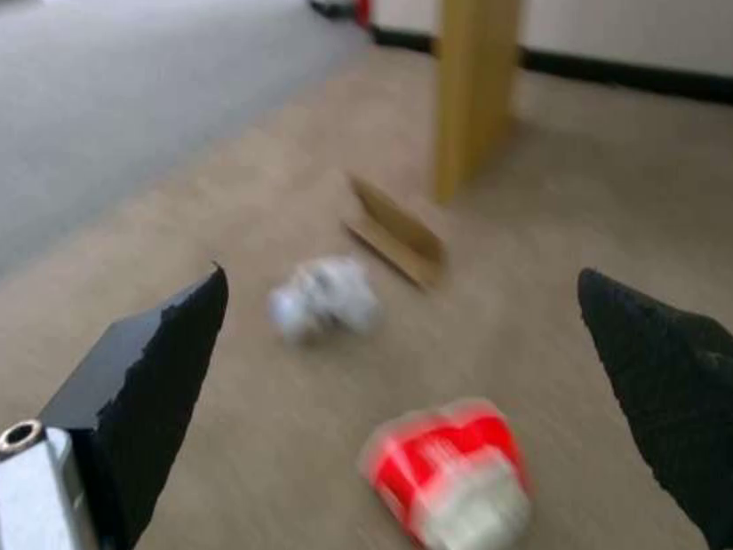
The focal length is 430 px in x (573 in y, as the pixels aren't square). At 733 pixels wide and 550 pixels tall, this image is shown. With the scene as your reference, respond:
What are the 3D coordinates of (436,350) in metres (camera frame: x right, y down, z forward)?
(0.093, 0.076, 0.567)

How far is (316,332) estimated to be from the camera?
0.600 m

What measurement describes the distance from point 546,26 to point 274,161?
79.7 centimetres

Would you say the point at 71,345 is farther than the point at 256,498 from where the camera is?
Yes

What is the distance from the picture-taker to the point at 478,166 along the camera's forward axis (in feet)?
2.911

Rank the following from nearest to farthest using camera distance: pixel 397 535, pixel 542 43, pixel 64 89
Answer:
pixel 397 535 → pixel 542 43 → pixel 64 89

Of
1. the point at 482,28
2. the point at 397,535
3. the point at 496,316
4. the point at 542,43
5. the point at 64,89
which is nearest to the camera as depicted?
the point at 397,535

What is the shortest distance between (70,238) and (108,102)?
25.69 inches

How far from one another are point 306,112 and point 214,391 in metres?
0.744

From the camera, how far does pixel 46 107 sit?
4.316ft

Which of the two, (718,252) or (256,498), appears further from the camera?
(718,252)

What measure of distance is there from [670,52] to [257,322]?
109.4cm

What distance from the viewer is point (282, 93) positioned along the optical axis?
1.251 m

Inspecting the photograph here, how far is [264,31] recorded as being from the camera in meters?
1.739

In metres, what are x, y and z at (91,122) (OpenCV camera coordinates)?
(-0.784, -0.327, 1.215)

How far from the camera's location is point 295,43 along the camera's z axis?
5.287 ft

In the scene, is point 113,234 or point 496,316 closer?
point 496,316

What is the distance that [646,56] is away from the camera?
1063 mm

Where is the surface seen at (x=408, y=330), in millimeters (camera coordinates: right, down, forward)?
(57, 58, 595)

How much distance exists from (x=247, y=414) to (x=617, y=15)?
1.138m

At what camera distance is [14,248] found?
2.649ft

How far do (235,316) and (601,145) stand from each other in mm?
798

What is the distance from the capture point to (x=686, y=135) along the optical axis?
3.022 ft
